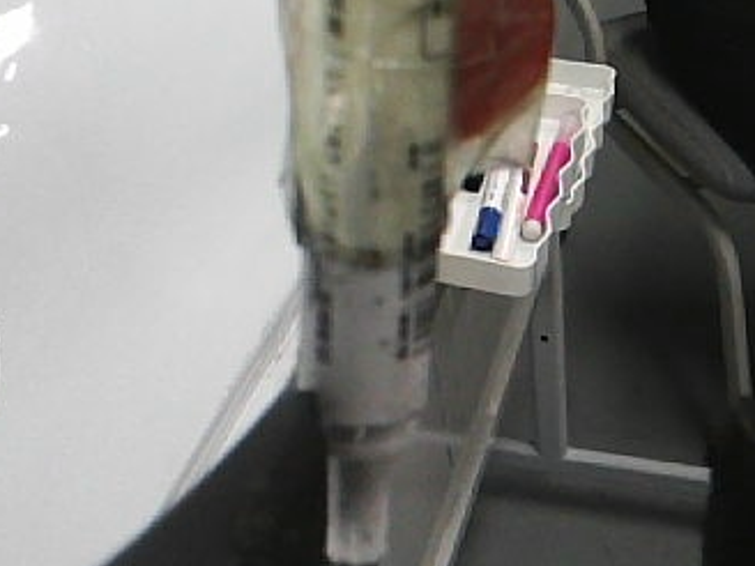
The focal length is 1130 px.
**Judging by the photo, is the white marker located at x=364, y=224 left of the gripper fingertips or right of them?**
left

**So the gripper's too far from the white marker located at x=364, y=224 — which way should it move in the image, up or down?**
up

